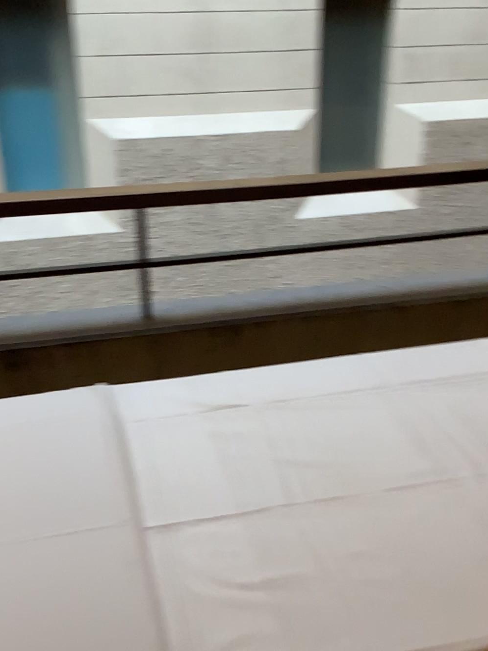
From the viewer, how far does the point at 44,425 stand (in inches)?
59.5

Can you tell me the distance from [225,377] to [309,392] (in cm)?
19

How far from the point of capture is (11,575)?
112 centimetres

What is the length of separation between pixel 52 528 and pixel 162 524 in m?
0.17

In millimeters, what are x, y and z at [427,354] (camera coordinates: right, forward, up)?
(415, 1761, -67)

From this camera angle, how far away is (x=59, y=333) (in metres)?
2.51

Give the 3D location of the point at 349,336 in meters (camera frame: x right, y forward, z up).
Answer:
(0.37, 2.70, -0.04)

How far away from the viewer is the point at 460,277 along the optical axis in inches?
115

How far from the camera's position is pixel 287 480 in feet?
4.42

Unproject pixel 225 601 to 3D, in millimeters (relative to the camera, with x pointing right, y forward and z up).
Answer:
(-26, 1081, -382)

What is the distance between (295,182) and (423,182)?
46 cm

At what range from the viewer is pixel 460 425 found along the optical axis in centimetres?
150

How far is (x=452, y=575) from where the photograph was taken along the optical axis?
44.2 inches

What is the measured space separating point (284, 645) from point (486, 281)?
7.19ft

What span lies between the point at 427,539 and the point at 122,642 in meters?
0.48

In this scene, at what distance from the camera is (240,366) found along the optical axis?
2.56 meters

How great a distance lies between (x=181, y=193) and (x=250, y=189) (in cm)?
23

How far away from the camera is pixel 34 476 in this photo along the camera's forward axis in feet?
4.45
